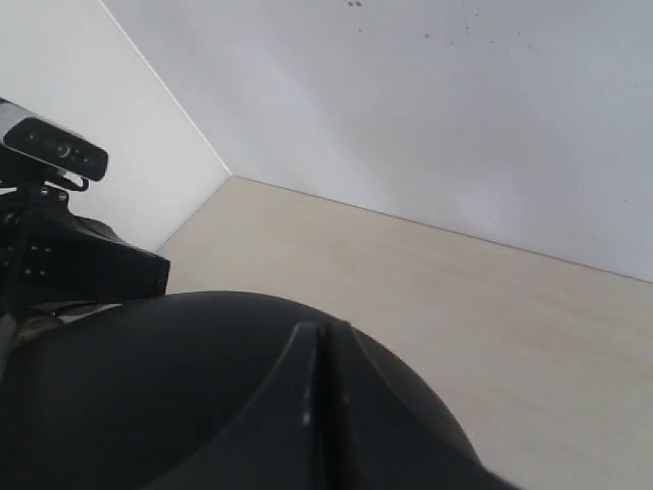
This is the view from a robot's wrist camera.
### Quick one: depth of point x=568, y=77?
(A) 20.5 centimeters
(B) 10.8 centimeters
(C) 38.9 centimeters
C

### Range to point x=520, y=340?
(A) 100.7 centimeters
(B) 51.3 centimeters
B

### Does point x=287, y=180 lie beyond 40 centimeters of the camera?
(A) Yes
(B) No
A

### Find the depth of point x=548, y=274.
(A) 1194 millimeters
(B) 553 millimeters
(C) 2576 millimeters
B

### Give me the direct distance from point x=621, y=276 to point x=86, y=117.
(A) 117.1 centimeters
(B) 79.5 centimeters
B

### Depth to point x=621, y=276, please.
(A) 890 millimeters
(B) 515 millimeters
B

